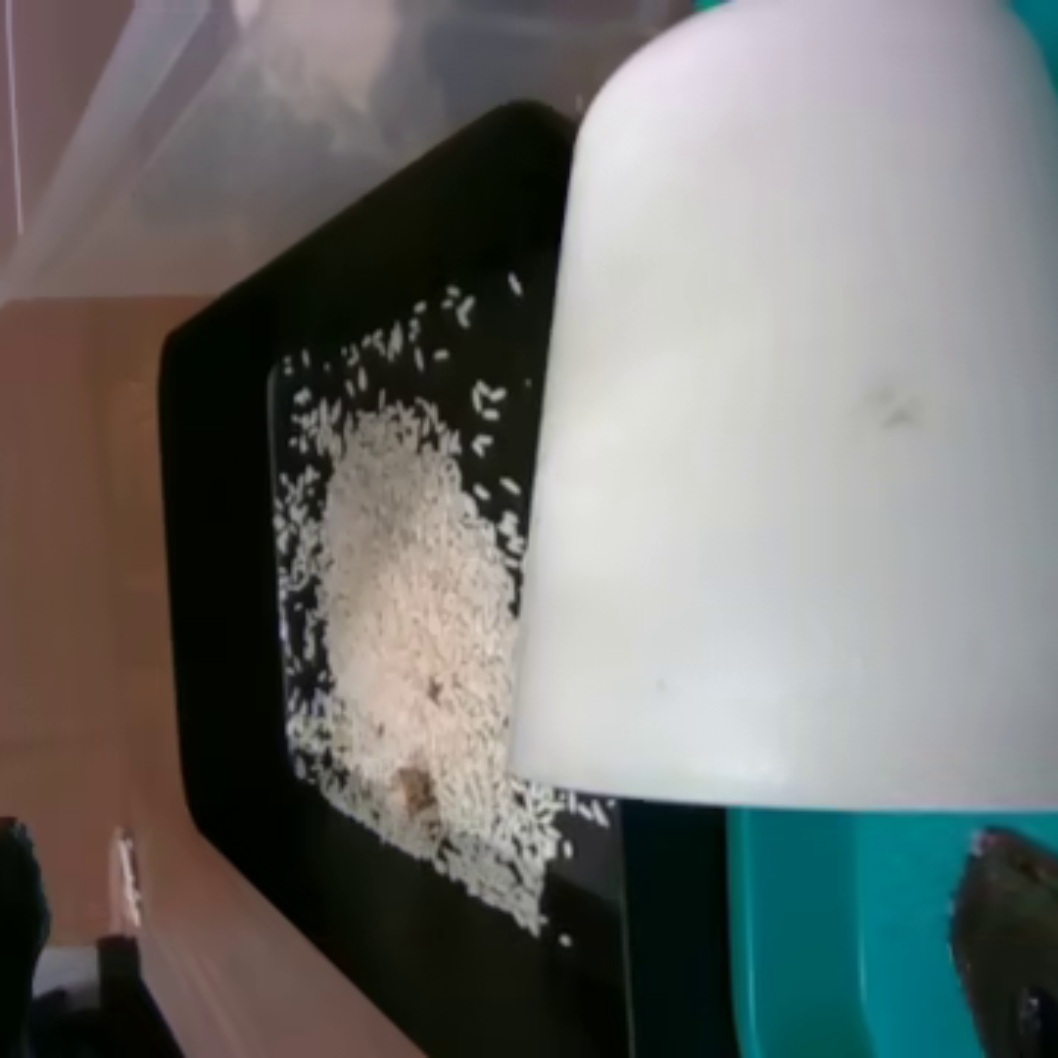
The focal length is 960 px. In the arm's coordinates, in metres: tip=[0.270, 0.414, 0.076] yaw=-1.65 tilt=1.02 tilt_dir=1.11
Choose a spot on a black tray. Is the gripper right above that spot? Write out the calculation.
Black tray: at (486, 988)
Going straight down, the gripper lands at: (959, 731)
Offset right in the image ≈ -0.113 m
Offset up in the image ≈ -0.096 m
Image right, in the arm's axes = (cos(yaw), sin(yaw)) = (cos(-1.65), sin(-1.65)) = (-0.079, -0.997)
Image up, in the arm's axes = (-sin(yaw), cos(yaw)) = (0.997, -0.079)
Move = offset right × image right + offset up × image up = -0.113 × (-0.079, -0.997) + (-0.096) × (0.997, -0.079) = (-0.087, 0.120) m
Target = tip + move = (0.270, 0.414) + (-0.087, 0.120) = (0.183, 0.534) m
Distance to move = √((-0.087)² + 0.120²) = 0.148 m
Lined up (within 0.02 m)? 0.148 ≥ 0.02, so no
